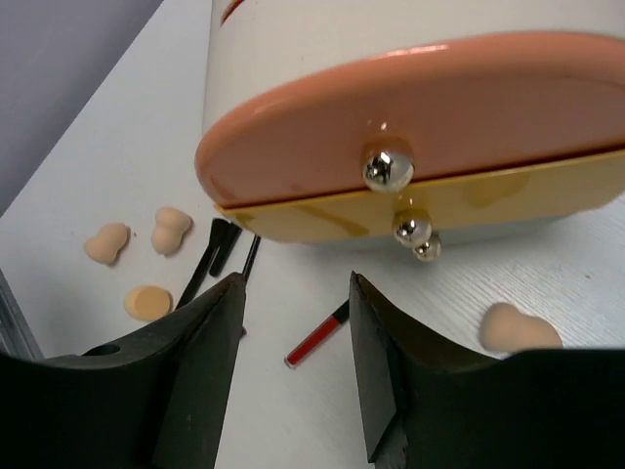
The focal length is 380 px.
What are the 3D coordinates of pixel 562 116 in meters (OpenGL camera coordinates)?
(0.093, 0.046, -0.140)

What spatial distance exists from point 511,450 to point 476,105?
0.123 m

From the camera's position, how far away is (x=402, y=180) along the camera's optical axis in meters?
0.155

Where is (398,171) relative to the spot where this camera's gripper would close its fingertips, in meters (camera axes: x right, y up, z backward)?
(0.041, 0.044, -0.003)

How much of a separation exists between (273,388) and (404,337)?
0.319 m

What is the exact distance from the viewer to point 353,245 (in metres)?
0.352

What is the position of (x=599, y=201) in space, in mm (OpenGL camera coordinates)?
(161, 22, -213)

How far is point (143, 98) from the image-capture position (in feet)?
1.781

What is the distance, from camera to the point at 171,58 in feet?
1.767

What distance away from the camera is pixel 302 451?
35.0cm

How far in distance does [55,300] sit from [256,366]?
33.0 centimetres

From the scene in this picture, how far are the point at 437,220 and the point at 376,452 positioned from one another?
169 millimetres

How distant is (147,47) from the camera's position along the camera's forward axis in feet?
1.853

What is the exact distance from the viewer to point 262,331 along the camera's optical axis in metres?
0.392

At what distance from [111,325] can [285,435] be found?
0.859 feet

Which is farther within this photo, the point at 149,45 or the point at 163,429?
the point at 149,45

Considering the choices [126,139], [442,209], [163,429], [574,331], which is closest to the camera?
[163,429]

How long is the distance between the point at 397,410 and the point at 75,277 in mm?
560

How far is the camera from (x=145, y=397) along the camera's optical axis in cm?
6.2

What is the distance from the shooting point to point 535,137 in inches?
6.00

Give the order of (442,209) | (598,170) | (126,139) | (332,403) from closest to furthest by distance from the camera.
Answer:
(598,170), (442,209), (332,403), (126,139)

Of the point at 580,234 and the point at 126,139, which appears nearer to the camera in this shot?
the point at 580,234

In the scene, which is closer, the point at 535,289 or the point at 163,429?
the point at 163,429

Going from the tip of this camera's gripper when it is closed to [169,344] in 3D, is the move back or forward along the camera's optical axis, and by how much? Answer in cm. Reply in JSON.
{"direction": "back", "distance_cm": 7.0}

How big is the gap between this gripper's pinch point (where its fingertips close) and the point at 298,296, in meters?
0.240

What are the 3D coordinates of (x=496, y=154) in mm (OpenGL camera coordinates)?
(80, 37, -165)

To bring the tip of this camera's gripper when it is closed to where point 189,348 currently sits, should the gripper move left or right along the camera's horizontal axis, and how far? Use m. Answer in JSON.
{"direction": "left", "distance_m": 0.020}
